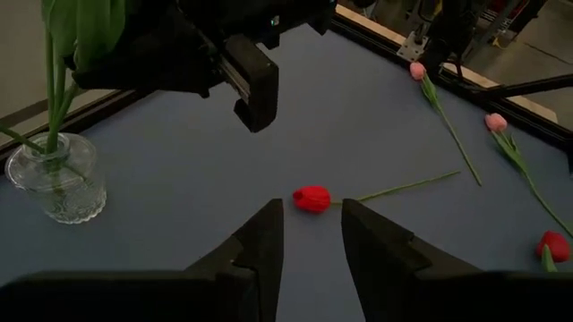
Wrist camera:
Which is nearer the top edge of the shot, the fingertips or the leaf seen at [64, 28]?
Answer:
the leaf seen at [64, 28]
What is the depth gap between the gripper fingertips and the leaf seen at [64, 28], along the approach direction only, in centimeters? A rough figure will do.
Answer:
9
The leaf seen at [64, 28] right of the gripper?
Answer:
nope
